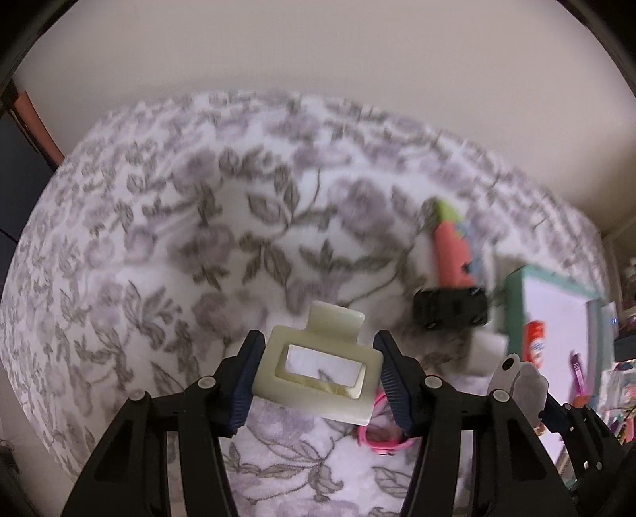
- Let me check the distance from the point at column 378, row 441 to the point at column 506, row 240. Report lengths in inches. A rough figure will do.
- 10 inches
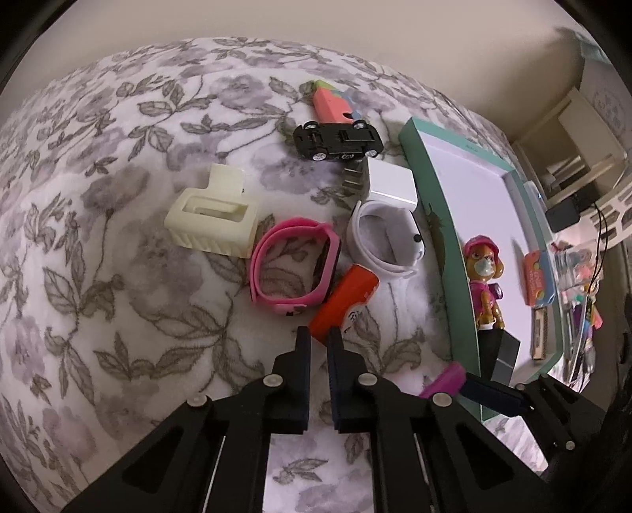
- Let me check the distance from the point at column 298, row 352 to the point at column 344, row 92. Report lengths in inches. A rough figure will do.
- 11 inches
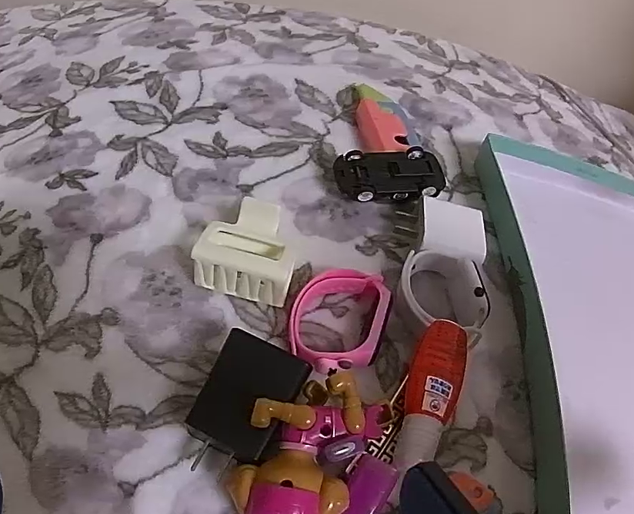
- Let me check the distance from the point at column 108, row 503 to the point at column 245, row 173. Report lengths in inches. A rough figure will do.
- 9 inches
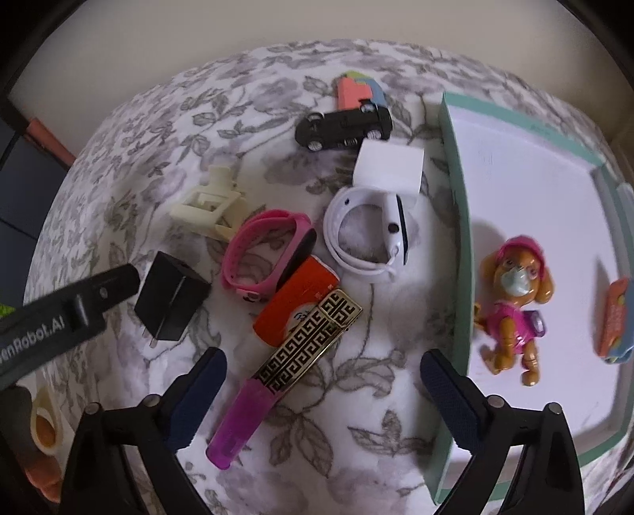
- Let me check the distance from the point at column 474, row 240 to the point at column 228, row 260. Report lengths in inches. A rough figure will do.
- 6 inches
